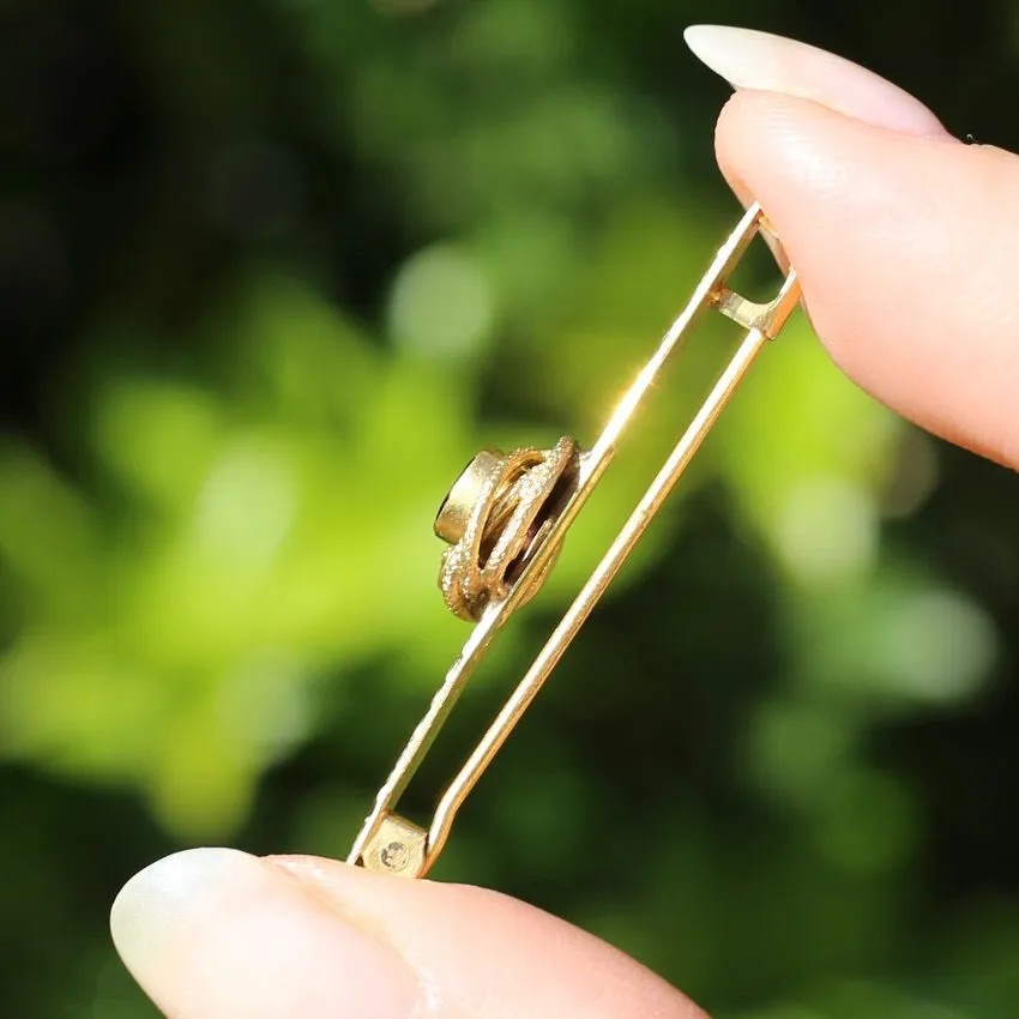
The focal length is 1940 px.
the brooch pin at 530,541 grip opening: 1.0cm.
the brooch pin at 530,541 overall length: 4.3cm.
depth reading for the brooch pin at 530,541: 10.8cm.
